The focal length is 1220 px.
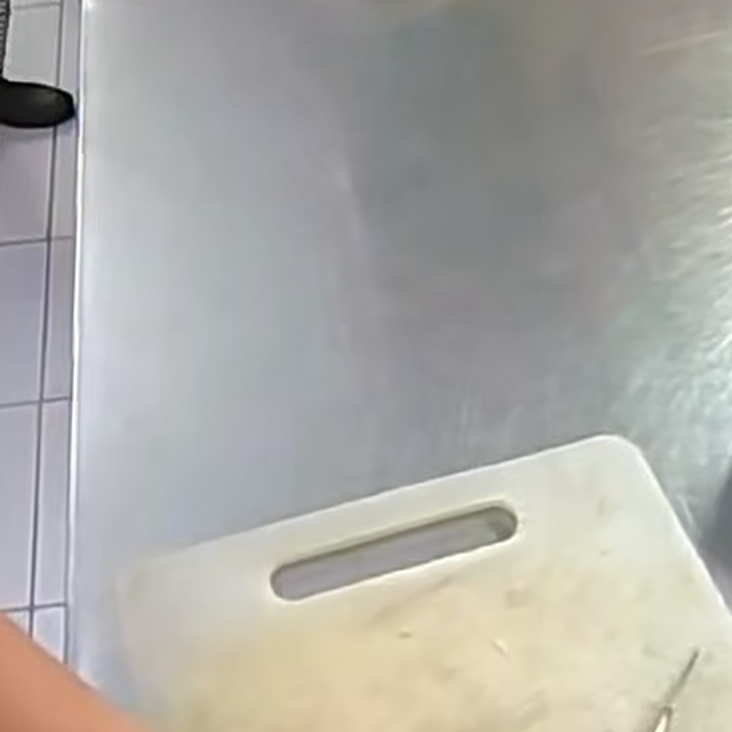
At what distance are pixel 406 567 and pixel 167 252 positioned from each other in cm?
24.5

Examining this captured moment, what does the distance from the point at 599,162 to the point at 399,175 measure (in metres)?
0.124

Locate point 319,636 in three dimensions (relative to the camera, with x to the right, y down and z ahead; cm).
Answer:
(-2.1, 11.8, 56.6)

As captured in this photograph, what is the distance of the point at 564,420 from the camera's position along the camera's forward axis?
649 millimetres

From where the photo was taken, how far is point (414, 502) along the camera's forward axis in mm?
607

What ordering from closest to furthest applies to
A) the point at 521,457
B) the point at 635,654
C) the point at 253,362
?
1. the point at 635,654
2. the point at 521,457
3. the point at 253,362

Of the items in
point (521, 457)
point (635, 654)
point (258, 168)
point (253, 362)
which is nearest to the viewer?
point (635, 654)

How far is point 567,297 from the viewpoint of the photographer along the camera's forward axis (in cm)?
70.2

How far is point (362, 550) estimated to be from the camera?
60.1 centimetres

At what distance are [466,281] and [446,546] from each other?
17.4 centimetres

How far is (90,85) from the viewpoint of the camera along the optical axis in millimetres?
797

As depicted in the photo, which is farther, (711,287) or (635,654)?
(711,287)

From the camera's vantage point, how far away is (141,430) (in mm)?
666

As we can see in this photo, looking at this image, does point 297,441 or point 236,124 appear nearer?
point 297,441

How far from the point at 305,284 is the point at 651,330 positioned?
7.67 inches

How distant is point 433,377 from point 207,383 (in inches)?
4.89

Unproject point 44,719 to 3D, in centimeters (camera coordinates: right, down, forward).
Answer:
(-11.2, 12.1, 43.9)

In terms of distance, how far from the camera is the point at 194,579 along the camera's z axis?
0.577 meters

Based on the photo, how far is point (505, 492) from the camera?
2.003ft

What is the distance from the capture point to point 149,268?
0.711m

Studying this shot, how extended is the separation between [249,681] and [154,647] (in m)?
0.045

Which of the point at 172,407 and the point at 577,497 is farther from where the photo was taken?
the point at 172,407

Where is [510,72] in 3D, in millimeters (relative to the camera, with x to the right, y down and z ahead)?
(97, -196, 804)
